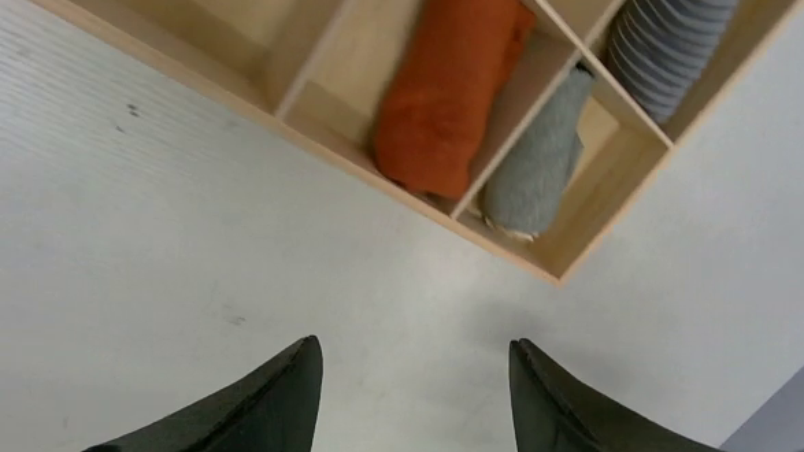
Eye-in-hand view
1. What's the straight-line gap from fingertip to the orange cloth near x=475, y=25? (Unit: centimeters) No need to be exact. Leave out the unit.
17
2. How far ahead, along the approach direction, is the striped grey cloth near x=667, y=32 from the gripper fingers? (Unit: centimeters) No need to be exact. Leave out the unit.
20
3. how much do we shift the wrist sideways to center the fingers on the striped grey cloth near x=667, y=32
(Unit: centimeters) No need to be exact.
12 to the right
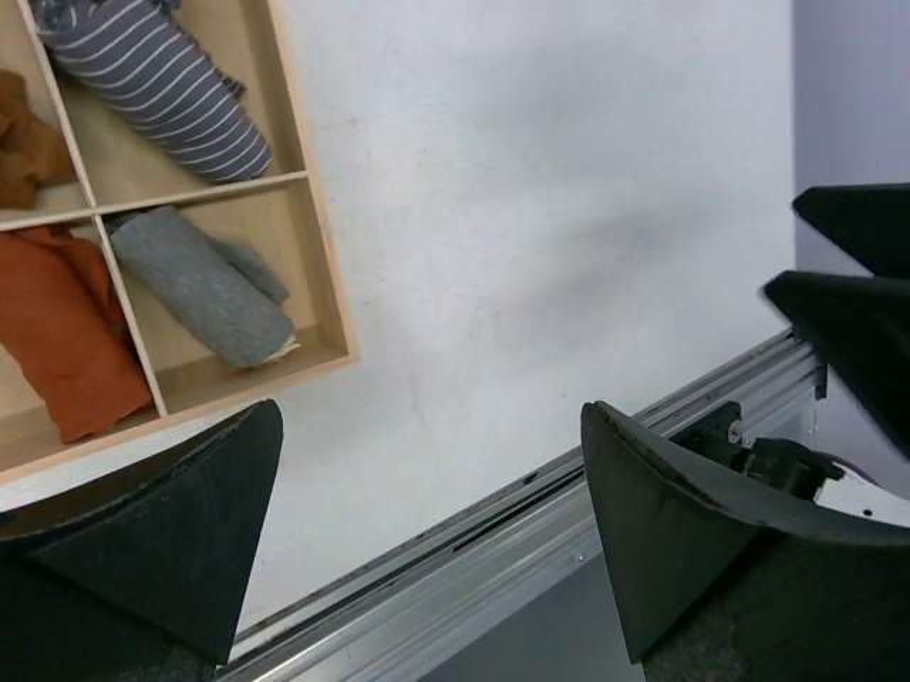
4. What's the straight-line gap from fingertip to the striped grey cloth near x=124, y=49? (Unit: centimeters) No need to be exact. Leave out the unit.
22
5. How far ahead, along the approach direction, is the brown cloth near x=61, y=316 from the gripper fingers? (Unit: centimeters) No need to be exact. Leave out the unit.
9
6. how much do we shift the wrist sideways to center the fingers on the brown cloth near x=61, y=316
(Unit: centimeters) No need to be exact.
18 to the left
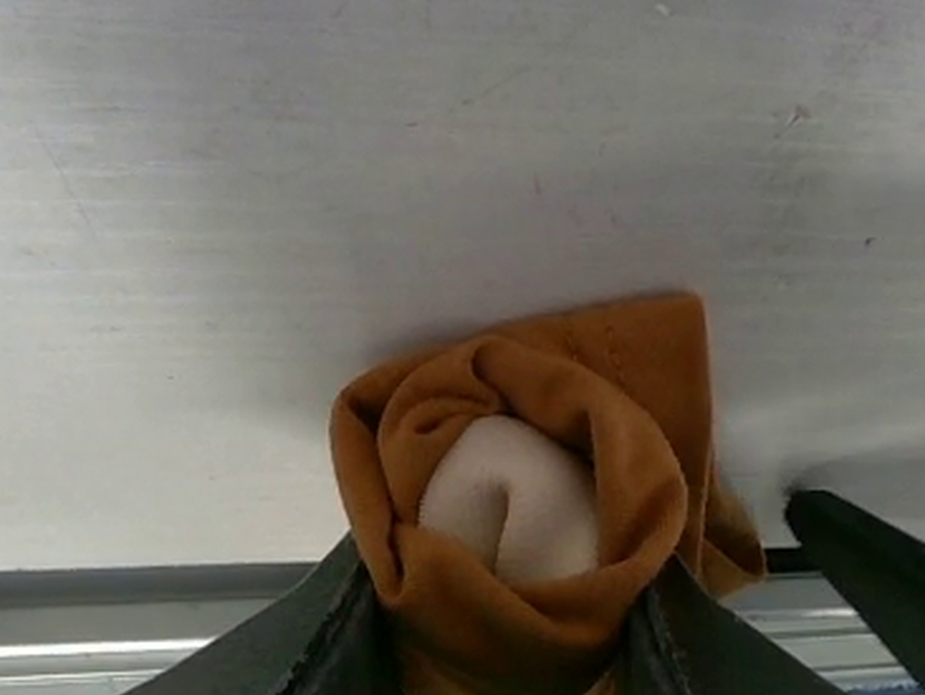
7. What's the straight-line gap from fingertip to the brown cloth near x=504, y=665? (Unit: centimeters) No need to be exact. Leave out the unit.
3
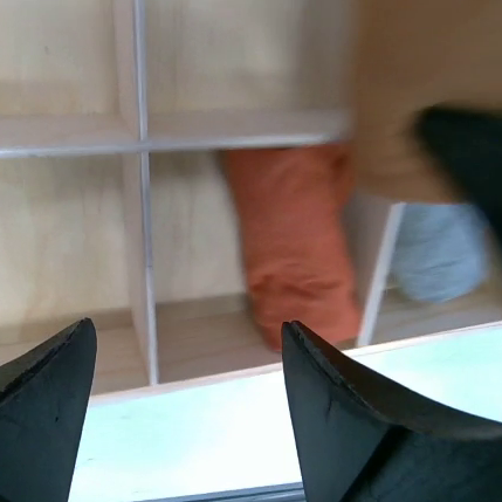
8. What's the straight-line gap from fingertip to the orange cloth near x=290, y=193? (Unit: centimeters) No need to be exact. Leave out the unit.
8
